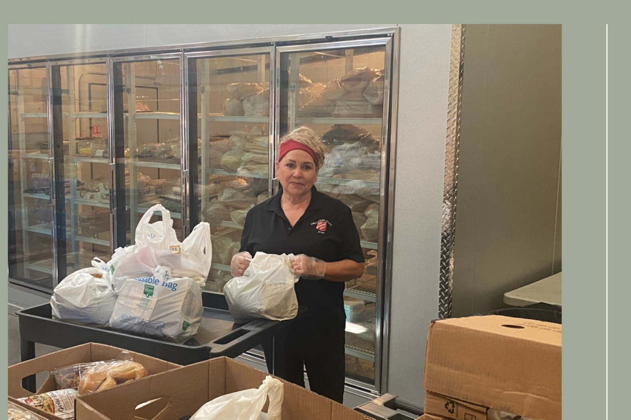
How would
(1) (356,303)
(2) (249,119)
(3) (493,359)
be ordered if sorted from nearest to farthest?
(3) (493,359) → (1) (356,303) → (2) (249,119)

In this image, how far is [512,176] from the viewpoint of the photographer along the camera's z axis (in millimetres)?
2143

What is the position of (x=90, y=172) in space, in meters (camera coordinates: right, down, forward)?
(-0.87, -0.15, 2.35)

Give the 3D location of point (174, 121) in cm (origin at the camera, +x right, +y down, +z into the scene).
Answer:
(-64, -40, 279)

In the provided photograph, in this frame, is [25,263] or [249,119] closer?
[25,263]

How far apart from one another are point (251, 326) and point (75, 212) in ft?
2.86

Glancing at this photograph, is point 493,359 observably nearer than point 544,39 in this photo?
Yes

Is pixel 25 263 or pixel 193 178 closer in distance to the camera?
pixel 25 263

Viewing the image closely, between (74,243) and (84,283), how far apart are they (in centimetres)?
30

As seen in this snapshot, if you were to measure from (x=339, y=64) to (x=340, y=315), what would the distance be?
39.9 inches

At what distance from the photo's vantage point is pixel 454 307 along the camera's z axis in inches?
87.2

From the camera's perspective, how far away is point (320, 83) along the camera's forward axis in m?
2.63

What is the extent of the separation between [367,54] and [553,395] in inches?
56.3

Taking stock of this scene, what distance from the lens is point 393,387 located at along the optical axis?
7.84 feet

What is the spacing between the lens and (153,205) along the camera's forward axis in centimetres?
224

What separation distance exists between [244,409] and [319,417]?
24 cm

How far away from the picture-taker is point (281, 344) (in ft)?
6.79

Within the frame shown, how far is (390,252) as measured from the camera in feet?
7.83

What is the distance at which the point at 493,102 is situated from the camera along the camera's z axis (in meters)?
2.16

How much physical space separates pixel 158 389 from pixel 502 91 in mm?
1474

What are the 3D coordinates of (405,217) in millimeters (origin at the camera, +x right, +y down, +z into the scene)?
(341, 27, 2368)

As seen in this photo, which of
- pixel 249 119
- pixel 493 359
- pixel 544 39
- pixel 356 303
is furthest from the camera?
pixel 249 119

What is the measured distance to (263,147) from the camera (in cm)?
281
